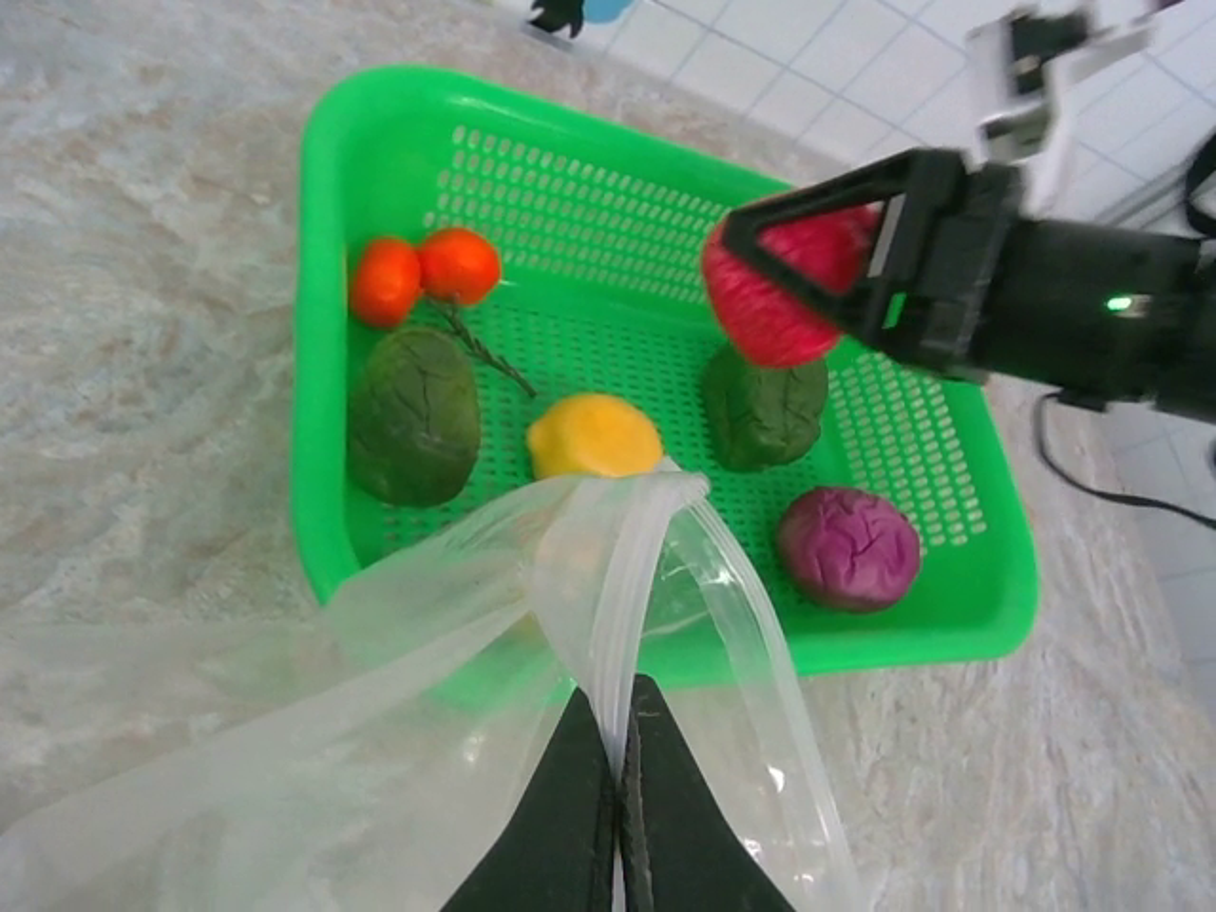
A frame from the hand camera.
Is the orange fruit @ (462, 266) too wide to fit between gripper fingers opened all the way to 0.7 inches?
A. No B. Yes
B. Yes
The location of the green basket @ (597, 209): how do I move the orange fruit @ (462, 266) there, using the camera's left/right, up/down and forward/back?
A. right: 2.5 inches, down: 1.4 inches and forward: 1.1 inches B. right: 2.5 inches, up: 1.4 inches and forward: 1.1 inches C. left: 2.5 inches, down: 1.4 inches and forward: 1.1 inches D. left: 2.5 inches, up: 1.4 inches and forward: 1.1 inches
B. right: 2.5 inches, up: 1.4 inches and forward: 1.1 inches
